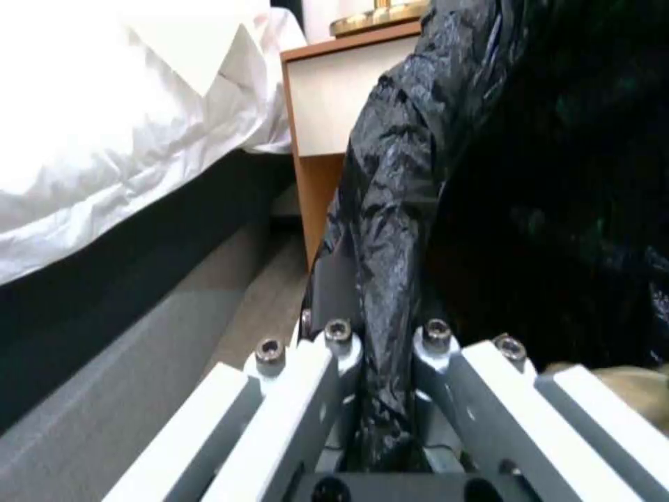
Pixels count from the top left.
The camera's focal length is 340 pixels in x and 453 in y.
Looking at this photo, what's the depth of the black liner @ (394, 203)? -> Maybe 11.1 cm.
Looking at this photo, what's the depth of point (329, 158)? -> Maybe 87.3 cm.
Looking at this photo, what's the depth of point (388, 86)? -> Maybe 13.1 cm.
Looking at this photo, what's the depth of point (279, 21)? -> Maybe 90.1 cm.
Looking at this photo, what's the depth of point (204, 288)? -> Maybe 71.1 cm.
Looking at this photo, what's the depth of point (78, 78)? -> Maybe 37.6 cm.
